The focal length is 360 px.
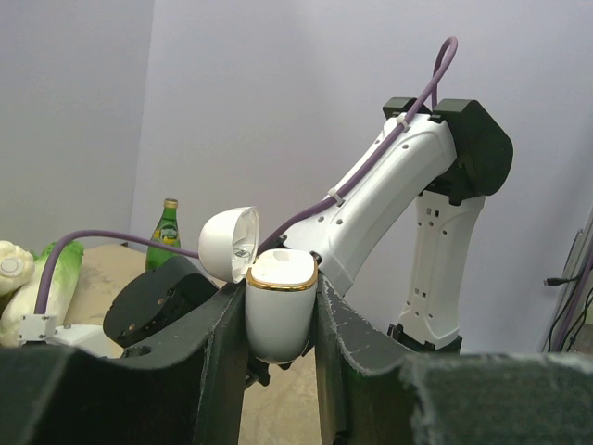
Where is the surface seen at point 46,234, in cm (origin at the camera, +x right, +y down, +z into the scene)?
(-54.1, 1.8, 75.6)

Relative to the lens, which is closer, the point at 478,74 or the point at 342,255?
the point at 342,255

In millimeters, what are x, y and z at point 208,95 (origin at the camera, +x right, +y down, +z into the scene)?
(-223, -311, 859)

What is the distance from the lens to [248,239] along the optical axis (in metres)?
0.14

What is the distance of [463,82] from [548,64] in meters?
0.14

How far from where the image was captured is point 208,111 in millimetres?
866

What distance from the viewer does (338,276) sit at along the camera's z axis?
0.30m

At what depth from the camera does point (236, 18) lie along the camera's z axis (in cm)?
80.9

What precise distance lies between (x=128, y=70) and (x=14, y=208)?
0.39m

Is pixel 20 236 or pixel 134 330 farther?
pixel 20 236

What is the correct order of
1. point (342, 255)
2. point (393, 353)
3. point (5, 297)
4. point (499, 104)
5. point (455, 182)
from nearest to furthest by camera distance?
point (393, 353)
point (342, 255)
point (455, 182)
point (5, 297)
point (499, 104)

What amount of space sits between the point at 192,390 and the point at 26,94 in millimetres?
800

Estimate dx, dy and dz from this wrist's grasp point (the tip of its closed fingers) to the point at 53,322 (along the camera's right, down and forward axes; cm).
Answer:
(-18.4, 5.0, 12.7)

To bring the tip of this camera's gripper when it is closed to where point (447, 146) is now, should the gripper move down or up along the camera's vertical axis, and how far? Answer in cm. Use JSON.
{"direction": "up", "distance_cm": 9.7}

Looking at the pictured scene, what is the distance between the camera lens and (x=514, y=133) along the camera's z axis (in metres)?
0.68

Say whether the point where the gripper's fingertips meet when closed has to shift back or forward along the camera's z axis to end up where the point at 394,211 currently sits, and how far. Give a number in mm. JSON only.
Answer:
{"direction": "forward", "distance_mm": 180}

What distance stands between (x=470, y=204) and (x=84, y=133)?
78.0cm

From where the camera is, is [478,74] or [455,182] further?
[478,74]

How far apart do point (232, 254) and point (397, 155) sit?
0.24 metres

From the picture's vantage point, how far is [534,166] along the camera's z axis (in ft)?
2.21

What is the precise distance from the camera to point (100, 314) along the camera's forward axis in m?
0.61

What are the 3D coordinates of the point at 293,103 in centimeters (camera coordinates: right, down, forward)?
(-2.0, -27.0, 79.9)

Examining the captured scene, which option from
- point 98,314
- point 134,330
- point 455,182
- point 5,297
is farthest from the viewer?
point 98,314

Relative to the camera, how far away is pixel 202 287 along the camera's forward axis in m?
0.24

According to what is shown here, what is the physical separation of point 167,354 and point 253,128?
2.657 feet

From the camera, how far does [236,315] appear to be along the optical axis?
103 mm

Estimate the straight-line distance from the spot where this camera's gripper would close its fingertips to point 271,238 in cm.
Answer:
18.2
